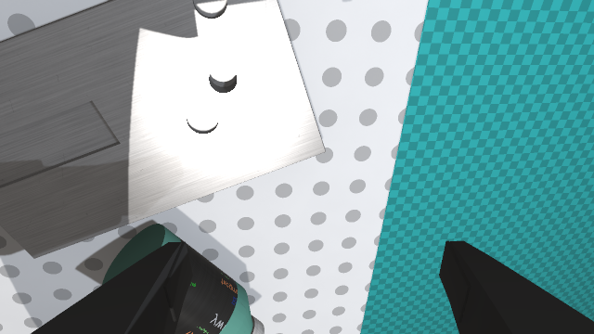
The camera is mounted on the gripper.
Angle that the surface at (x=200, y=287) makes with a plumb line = 33°
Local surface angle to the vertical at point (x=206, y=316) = 60°
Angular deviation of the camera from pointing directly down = 32°
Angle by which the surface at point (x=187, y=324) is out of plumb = 82°
